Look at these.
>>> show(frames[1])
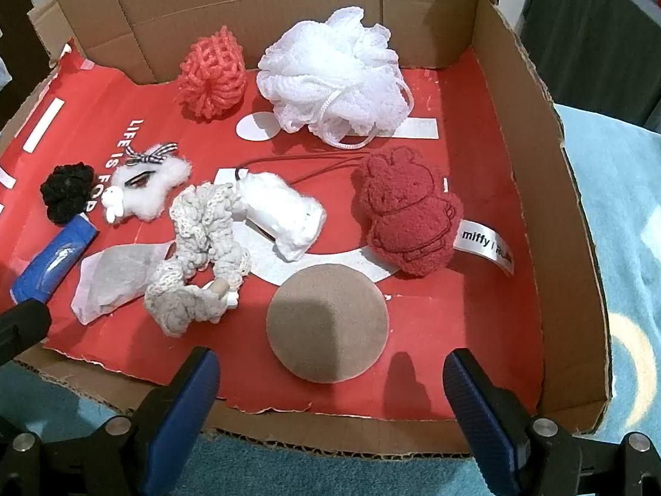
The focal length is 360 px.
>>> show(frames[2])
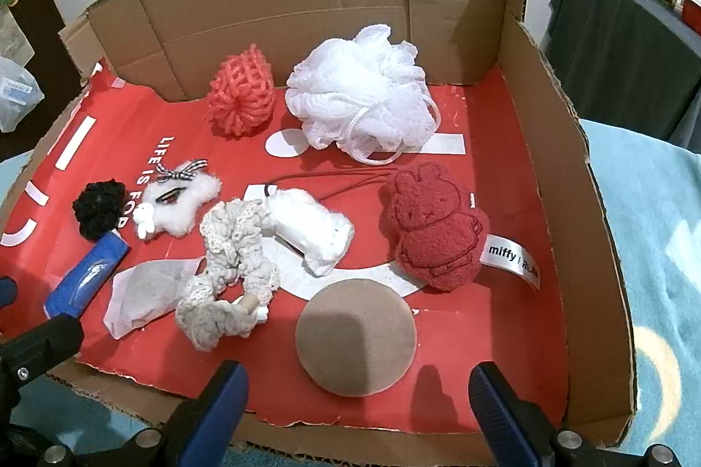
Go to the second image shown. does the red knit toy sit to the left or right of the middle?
left

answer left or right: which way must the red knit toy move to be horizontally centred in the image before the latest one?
right

